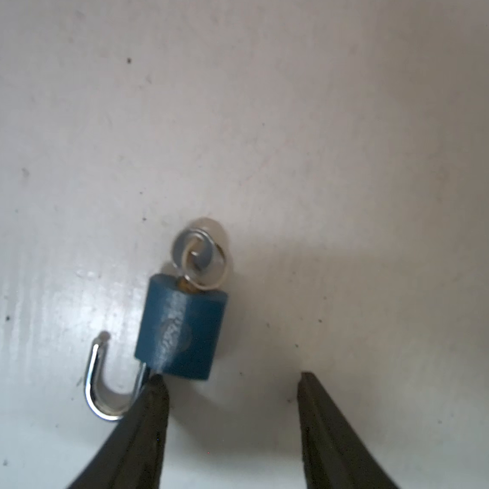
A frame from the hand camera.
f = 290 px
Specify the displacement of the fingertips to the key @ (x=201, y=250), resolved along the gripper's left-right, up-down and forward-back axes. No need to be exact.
Left 1 centimeter, up 4 centimeters and forward 2 centimeters.
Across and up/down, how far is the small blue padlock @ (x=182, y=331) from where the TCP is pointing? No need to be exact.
Left 1 centimeter and up 2 centimeters.
